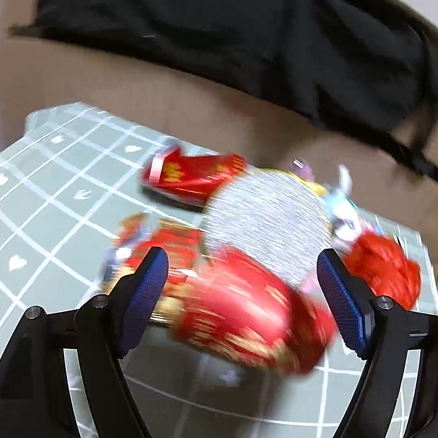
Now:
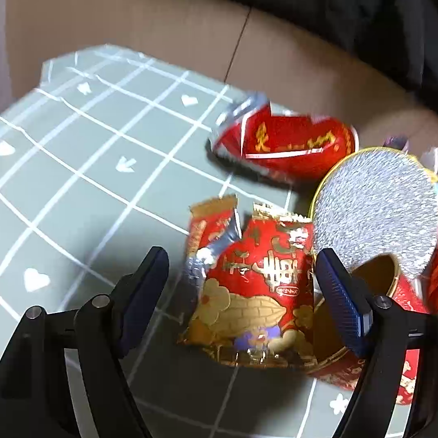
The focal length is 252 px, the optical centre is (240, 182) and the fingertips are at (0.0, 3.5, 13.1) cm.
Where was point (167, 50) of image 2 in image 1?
[121, 107]
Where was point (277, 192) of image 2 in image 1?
[189, 213]
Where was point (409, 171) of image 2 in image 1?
[290, 187]
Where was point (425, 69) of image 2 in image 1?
[322, 98]
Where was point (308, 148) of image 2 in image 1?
[208, 177]
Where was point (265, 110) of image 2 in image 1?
[176, 151]
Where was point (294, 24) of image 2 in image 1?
[208, 79]
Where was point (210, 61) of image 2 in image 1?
[153, 115]
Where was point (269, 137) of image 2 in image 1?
[183, 173]
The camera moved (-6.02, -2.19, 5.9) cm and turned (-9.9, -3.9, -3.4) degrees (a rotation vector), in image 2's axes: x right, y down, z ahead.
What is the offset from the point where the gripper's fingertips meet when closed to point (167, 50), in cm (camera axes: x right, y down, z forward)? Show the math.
Match in image 1: (121, 107)
Lens distortion: too large to triangulate
Estimated depth ≈ 26.1 cm
Right of the camera ≈ -8.7 cm
Down from the camera ≈ -15.8 cm
Offset = (right, down, depth) − fingertips = (-8.7, -15.8, 26.1) − (0.0, 3.5, 13.1) = (-8.7, -19.3, 13.0) cm
Between the fingers? no
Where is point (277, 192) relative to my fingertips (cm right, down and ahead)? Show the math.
Match in image 1: (189, 213)
Lens distortion: small
Corrected for the turn = (189, 213) rotated by (9.9, 3.9, 3.4) degrees = (206, 167)
Parallax in x = 206 − 277 = -71 px
Pixels from centre = 206 − 240 = -34 px
Depth = (focal length × move right − pixels from centre × move ahead) ÷ parallax = (252 × (-6.02) − (-34) × 5.9) ÷ (-71) = (-1517.04 − (-200.6)) ÷ (-71) = -1316.44 ÷ (-71) = 18.5 cm
Right of the camera = (x − centre x) × depth ÷ focal length = (277 − 240) × 18.5 ÷ 252 = 2.7 cm
Down from the camera = (y − centre y) × depth ÷ focal length = (192 − 182) × 18.5 ÷ 252 = 0.7 cm
Offset = (right, down, depth) − fingertips = (2.7, 0.7, 18.5) − (0.0, 3.5, 13.1) = (2.7, -2.8, 5.4) cm
Between the fingers? no
